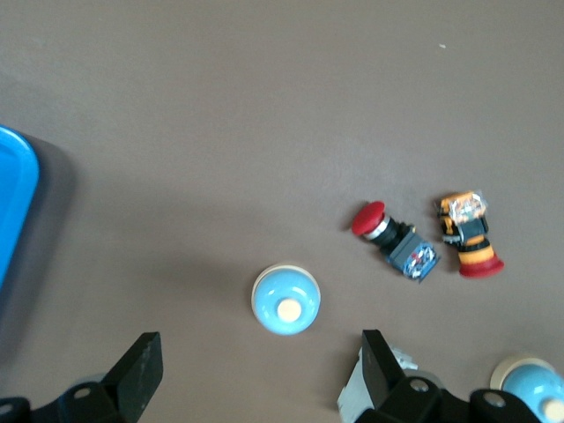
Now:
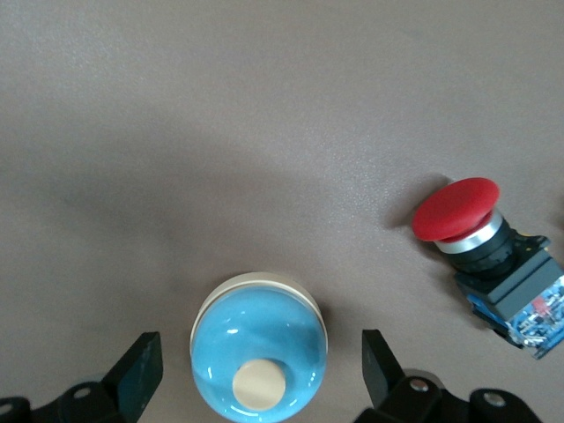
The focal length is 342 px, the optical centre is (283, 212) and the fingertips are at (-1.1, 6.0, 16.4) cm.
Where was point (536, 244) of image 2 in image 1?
[409, 228]
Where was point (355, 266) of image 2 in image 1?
[328, 253]
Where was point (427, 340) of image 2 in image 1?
[372, 285]
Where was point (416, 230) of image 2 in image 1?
[353, 230]
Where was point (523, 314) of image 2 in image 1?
[407, 262]
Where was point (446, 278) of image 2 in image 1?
[376, 251]
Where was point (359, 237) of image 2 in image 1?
[327, 238]
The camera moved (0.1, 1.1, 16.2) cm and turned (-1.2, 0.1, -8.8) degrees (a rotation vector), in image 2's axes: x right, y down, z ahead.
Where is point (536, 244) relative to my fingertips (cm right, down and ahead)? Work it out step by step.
Match in image 1: (409, 228)
Lens distortion: small
With the camera's turn undone = (409, 228) rotated by (1.2, -0.1, 8.8) degrees = (405, 240)
Shift in x = 405 − 536 = -131 px
Pixels from centre = 405 − 283 = 122 px
Depth = (focal length × move right − pixels from centre × move ahead) / shift = (342 × 0.1 − 122 × 16.2) / (-131) = (34.2 − 1976.4) / (-131) = -1942.2 / (-131) = 14.8 cm
Right of the camera = (x − centre x) × depth / focal length = (536 − 283) × 14.8 / 342 = 10.9 cm
Down from the camera = (y − centre y) × depth / focal length = (244 − 212) × 14.8 / 342 = 1.4 cm
Offset = (right, down, depth) − fingertips = (10.9, 1.4, 14.8) − (-1.1, 6.0, 16.4) = (12.0, -4.6, -1.6) cm
Between the fingers? no
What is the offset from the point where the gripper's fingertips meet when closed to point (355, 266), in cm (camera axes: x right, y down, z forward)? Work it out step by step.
Match in image 1: (328, 253)
Lens distortion: small
With the camera's turn undone = (328, 253) rotated by (1.2, -0.1, 8.8) degrees = (321, 252)
Shift in x = 321 − 355 = -34 px
Pixels from centre = 321 − 283 = 38 px
Depth = (focal length × move right − pixels from centre × move ahead) / shift = (342 × 0.1 − 38 × 16.2) / (-34) = (34.2 − 615.6) / (-34) = -581.4 / (-34) = 17.1 cm
Right of the camera = (x − centre x) × depth / focal length = (355 − 283) × 17.1 / 342 = 3.6 cm
Down from the camera = (y − centre y) × depth / focal length = (266 − 212) × 17.1 / 342 = 2.7 cm
Offset = (right, down, depth) − fingertips = (3.6, 2.7, 17.1) − (-1.1, 6.0, 16.4) = (4.7, -3.3, 0.7) cm
Between the fingers? no
